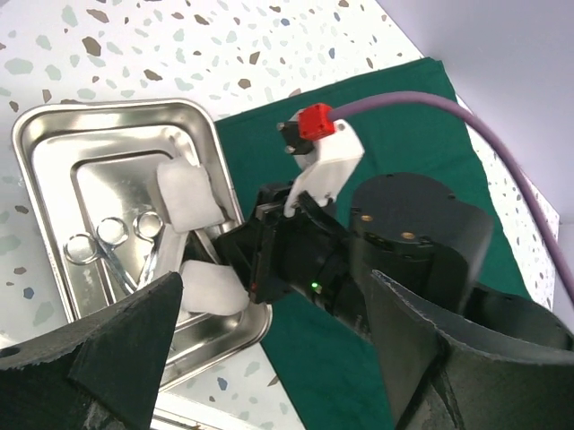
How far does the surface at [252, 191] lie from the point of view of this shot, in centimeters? It's roughly 43.3 centimeters from the lens.
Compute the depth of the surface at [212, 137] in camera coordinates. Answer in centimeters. It's about 35.3 centimeters away.
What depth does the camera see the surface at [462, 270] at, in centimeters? Approximately 15.8 centimeters.
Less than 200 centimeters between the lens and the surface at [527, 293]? yes
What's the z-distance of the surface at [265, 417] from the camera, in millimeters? 400 millimeters from the camera.
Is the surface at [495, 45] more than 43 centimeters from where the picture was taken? yes
